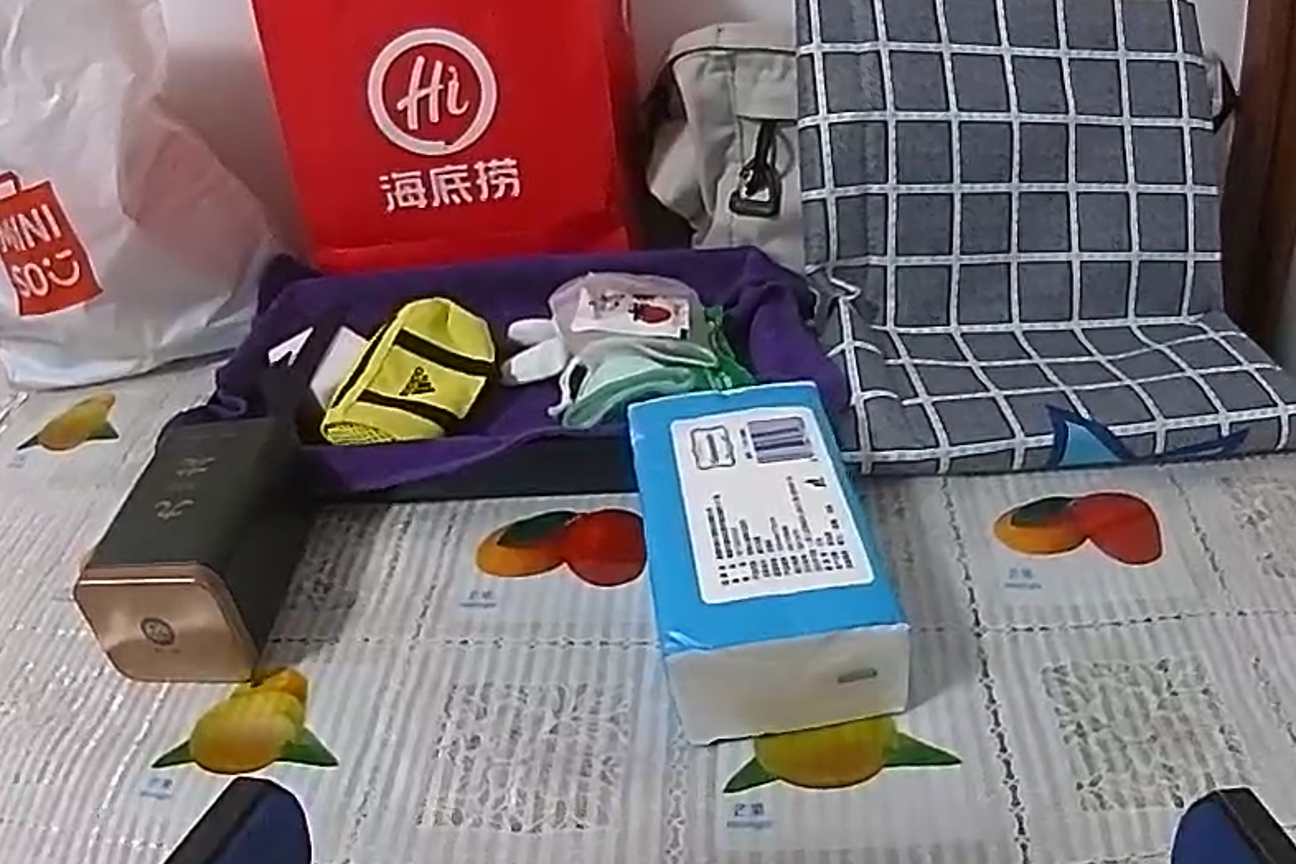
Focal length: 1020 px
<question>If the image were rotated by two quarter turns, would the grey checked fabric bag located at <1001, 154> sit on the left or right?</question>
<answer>Left.</answer>
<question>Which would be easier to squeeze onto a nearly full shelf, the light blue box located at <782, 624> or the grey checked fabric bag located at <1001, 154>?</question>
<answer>The light blue box.</answer>
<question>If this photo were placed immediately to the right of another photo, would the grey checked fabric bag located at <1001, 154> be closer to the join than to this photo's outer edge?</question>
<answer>No.</answer>
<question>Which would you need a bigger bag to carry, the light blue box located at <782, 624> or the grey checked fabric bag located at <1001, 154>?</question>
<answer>The grey checked fabric bag.</answer>
